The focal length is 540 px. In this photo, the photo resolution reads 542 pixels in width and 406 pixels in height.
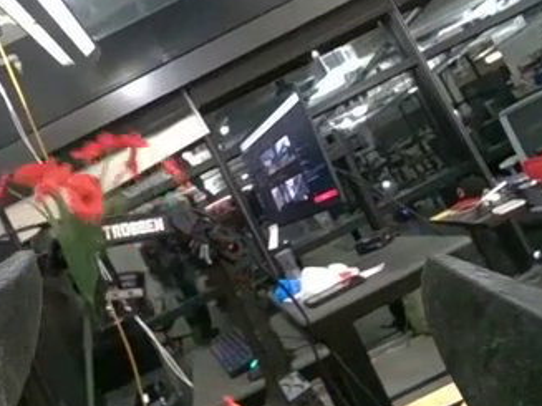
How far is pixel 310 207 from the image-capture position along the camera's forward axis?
1.552 metres

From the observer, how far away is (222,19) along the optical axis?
345.6cm

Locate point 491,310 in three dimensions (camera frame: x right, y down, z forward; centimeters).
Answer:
(3.5, 1.7, 9.2)

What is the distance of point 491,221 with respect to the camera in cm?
248.8

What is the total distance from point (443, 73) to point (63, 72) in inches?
99.20

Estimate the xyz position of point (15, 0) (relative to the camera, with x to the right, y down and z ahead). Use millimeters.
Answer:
(-1007, -801, 1965)

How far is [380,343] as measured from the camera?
371.9 cm

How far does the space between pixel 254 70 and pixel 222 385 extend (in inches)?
96.76

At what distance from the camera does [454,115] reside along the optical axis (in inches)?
142.41

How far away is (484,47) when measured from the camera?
3709 millimetres

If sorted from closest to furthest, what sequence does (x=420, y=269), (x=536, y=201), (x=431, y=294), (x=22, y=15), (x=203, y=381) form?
(x=431, y=294) → (x=420, y=269) → (x=203, y=381) → (x=22, y=15) → (x=536, y=201)

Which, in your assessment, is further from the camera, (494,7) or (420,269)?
(494,7)

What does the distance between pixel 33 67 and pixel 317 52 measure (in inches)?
74.86

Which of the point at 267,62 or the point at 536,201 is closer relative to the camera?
the point at 536,201

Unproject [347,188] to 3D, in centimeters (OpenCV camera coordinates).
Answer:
(18.2, -3.8, 137.3)

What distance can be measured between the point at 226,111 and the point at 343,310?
8.019ft

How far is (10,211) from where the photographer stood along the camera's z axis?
3.430 meters

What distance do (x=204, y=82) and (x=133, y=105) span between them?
49.3 cm

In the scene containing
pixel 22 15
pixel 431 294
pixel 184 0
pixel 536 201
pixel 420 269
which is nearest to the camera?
pixel 431 294

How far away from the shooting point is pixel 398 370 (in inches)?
133.74

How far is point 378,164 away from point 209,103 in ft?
3.902

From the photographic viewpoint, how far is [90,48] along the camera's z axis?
104.80 inches

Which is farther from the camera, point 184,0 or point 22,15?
point 184,0
